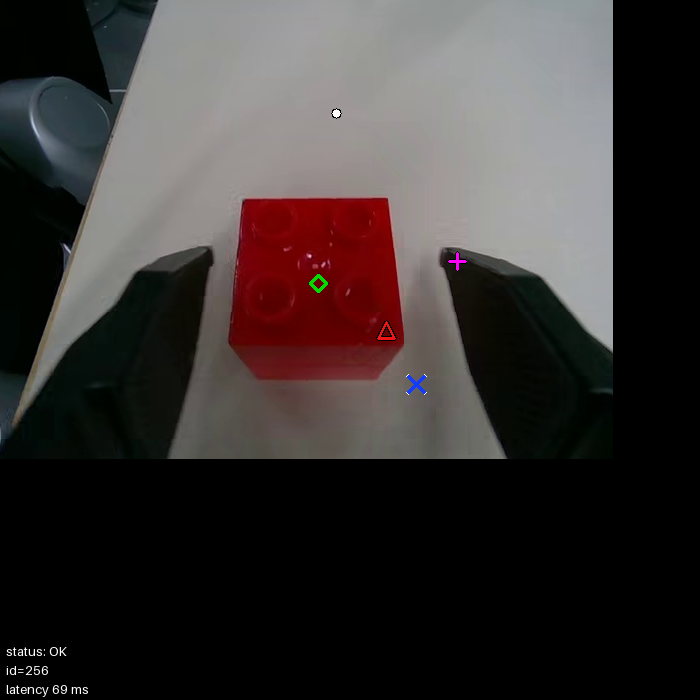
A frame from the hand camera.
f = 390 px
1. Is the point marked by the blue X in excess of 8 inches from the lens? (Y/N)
N
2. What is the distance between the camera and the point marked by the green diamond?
3.1 inches
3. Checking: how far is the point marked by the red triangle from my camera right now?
2.9 inches
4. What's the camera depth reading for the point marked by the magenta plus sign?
3.7 inches
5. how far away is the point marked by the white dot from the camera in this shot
5.8 inches
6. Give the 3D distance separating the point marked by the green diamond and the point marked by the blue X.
1.5 inches
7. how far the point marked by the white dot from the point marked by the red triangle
3.8 inches
